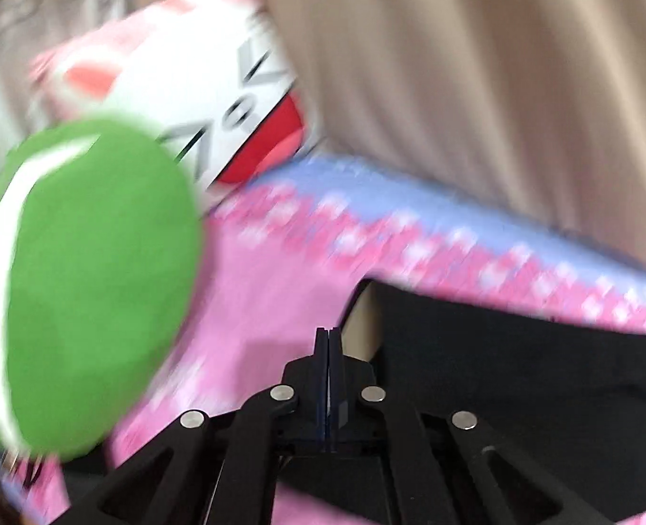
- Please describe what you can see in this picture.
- A black gripper is over a pink and blue patterned bedspread with a black piece of fabric on it, next to a rounded green object with a white stripe and a pillow with a cartoon face, with a beige curtain-like cloth behind.
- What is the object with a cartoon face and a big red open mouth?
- A cartoon-face pillow
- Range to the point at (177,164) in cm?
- Roughly 24.8 centimetres
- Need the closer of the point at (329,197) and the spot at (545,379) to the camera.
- The spot at (545,379)
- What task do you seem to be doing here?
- I seem to be reaching toward a piece of black fabric on a bed, perhaps to pick it up or fold it.
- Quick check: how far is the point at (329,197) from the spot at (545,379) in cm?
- Roughly 37.2 centimetres
